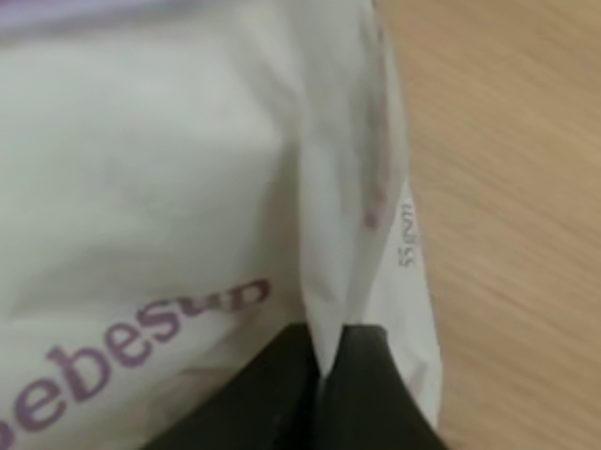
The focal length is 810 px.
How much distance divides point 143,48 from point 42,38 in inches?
0.71

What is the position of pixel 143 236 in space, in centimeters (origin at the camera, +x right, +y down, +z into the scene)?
(-2.7, 0.2, 14.9)

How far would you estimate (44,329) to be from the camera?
14.1 cm

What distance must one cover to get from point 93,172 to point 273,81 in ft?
0.120

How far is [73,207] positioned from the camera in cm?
14.8

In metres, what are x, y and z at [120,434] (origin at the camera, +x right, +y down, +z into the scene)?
(-0.027, 0.032, 0.134)

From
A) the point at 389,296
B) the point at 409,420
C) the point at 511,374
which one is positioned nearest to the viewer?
the point at 409,420

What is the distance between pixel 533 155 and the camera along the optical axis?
192 millimetres

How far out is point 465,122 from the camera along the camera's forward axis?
0.192 meters

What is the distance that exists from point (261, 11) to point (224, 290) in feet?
0.184

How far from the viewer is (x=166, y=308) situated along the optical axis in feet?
0.480

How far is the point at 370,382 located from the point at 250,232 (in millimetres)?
57

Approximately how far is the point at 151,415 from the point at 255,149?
0.162 feet

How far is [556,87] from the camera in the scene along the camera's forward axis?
0.667 ft

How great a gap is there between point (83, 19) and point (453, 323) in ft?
0.314

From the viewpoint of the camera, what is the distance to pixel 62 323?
0.466ft

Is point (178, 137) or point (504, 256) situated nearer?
point (178, 137)

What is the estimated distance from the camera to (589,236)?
187mm

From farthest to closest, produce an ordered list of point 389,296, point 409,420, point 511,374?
point 511,374, point 389,296, point 409,420

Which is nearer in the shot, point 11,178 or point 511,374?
point 11,178

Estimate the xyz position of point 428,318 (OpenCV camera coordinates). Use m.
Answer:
(0.026, 0.019, 0.163)

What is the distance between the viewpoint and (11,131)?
0.488ft

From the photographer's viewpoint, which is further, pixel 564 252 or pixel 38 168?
pixel 564 252
